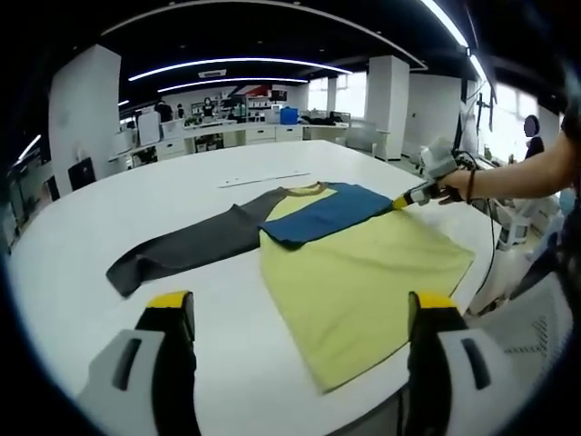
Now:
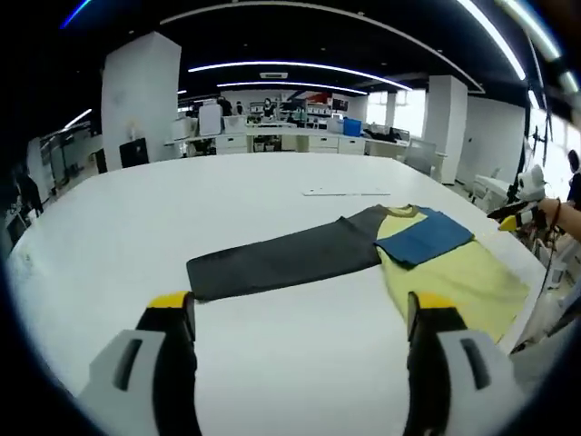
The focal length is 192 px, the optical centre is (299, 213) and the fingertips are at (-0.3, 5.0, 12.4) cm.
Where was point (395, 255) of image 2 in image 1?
[277, 236]
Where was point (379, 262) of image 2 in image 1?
[258, 245]
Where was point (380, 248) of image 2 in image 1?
[263, 231]
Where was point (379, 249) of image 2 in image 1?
[261, 232]
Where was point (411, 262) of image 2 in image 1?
[296, 241]
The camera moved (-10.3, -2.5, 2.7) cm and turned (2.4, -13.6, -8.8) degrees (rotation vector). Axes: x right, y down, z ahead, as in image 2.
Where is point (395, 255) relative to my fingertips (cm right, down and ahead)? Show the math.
In image 1: (277, 236)
Lens distortion: too large to triangulate
Depth by eye ≈ 29.9 cm
Right of the camera ≈ 16.7 cm
Down from the camera ≈ 7.4 cm
Offset = (right, down, depth) - fingertips = (16.7, 7.4, 29.9) - (-0.3, 5.0, 12.4) = (17.0, 2.4, 17.5) cm
Would the fingertips close on that exact spot? no
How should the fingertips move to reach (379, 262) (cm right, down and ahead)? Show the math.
In image 1: (258, 245)
Lens distortion: too large to triangulate
Depth by eye ≈ 29.7 cm
Right of the camera ≈ 13.6 cm
Down from the camera ≈ 8.2 cm
Offset = (right, down, depth) - fingertips = (13.6, 8.2, 29.7) - (-0.3, 5.0, 12.4) = (13.9, 3.2, 17.3) cm
Would the fingertips close on that exact spot? no
